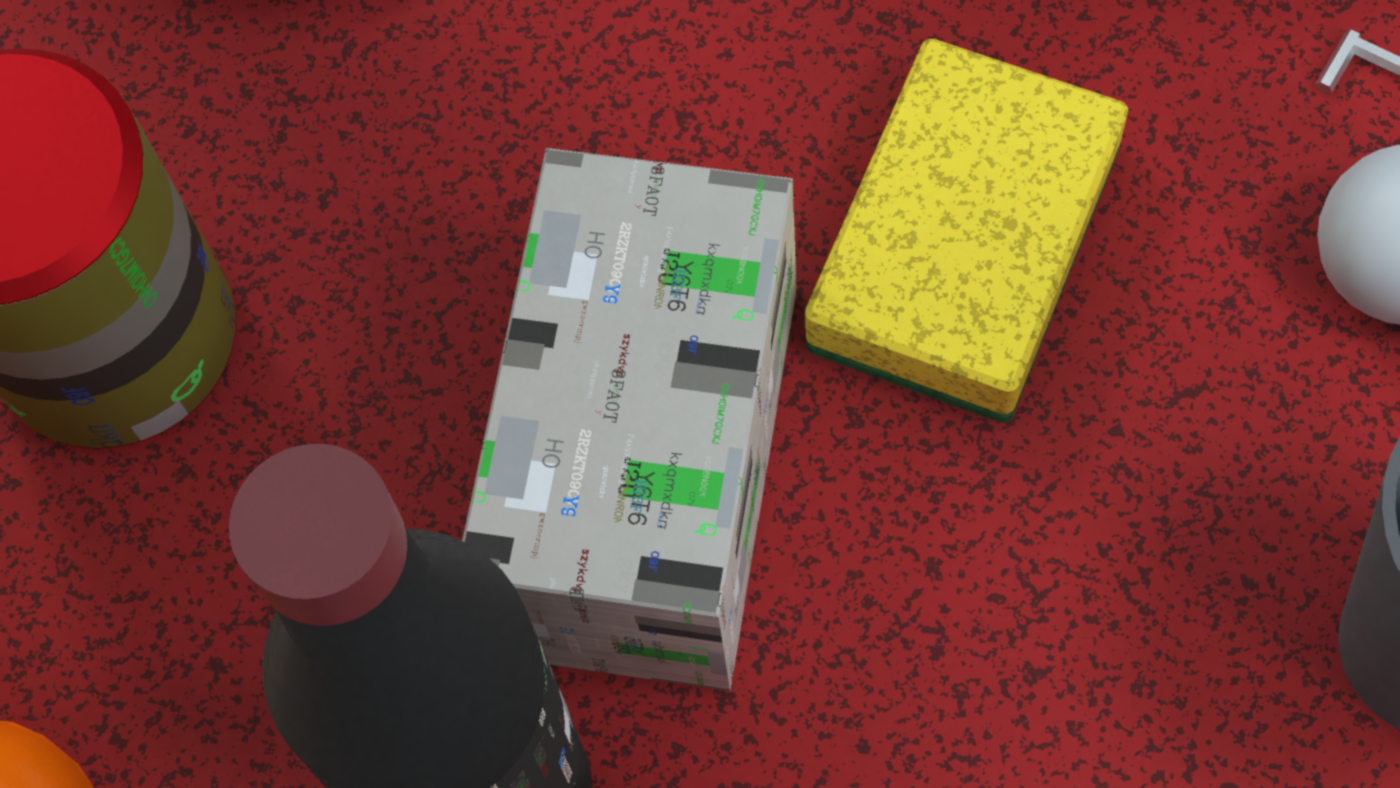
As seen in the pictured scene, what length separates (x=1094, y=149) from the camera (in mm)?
676

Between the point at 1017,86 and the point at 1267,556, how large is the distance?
0.154 m

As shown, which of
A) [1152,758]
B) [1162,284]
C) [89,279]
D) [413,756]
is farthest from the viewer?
[1162,284]

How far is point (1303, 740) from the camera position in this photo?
63.6cm

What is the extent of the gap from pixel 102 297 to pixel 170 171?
123mm

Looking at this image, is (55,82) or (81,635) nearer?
(55,82)

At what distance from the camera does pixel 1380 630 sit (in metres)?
0.581

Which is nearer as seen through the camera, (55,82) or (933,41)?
(55,82)

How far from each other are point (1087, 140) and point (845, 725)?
18.3cm

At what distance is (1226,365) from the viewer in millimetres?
678

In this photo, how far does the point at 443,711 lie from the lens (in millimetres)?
487

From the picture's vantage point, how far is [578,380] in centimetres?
60.7

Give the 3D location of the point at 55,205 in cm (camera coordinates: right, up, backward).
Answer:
(-16.3, 4.8, -59.3)

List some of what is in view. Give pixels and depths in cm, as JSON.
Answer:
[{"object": "sponge", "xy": [965, 229], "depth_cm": 66.8}, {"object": "can", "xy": [98, 265], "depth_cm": 59.4}]

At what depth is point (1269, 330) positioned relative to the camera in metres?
0.681

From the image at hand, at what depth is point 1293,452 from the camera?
2.187 feet

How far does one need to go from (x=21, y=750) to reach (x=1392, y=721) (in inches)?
14.25

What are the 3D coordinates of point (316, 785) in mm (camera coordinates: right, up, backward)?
(-106, -108, -645)
